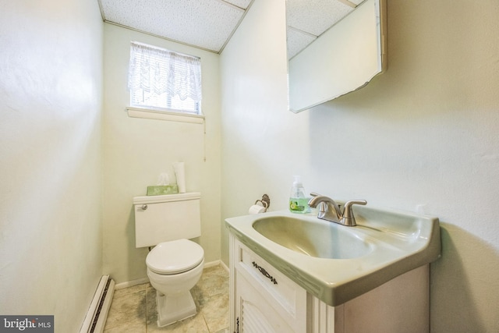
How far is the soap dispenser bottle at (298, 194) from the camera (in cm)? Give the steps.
Endpoints: (298, 176), (298, 213)
True span ~ 17.7 cm
Apparent span = 213 - 176 = 37 px
Focal length ~ 190 px
Distance from the camera = focal length * true span / apparent span = 190 * 17.7 / 37 = 90.9 cm
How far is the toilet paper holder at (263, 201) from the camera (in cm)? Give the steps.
Endpoints: (256, 200), (268, 207)
True span ~ 9.9 cm
Apparent span = sqrt((268 - 256)**2 + (207 - 200)**2) = 14 px
Distance from the camera = focal length * true span / apparent span = 190 * 9.9 / 14 = 134.4 cm
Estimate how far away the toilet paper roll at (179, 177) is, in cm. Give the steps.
Endpoints: (178, 161), (181, 193)
True span ~ 29.7 cm
Apparent span = sqrt((181 - 178)**2 + (193 - 161)**2) = 32 px
Distance from the camera = focal length * true span / apparent span = 190 * 29.7 / 32 = 176.3 cm
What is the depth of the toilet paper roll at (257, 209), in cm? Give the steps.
Endpoints: (248, 209), (266, 209)
True span ~ 11.2 cm
Apparent span = 266 - 248 = 18 px
Distance from the camera = focal length * true span / apparent span = 190 * 11.2 / 18 = 118.2 cm
